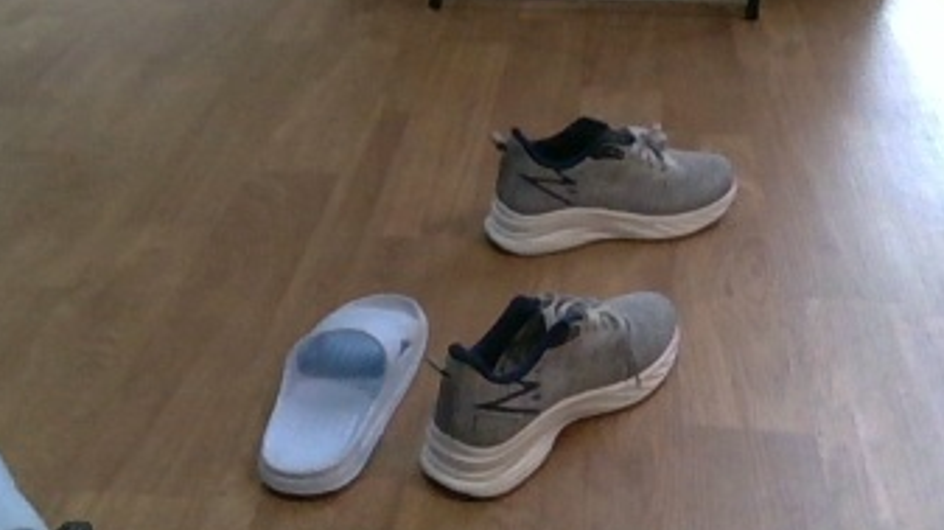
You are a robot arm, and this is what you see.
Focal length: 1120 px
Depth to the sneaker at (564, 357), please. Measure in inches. 34.6 in.
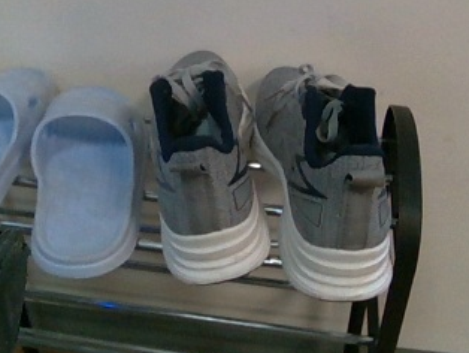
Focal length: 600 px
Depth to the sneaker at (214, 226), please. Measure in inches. 16.4 in.
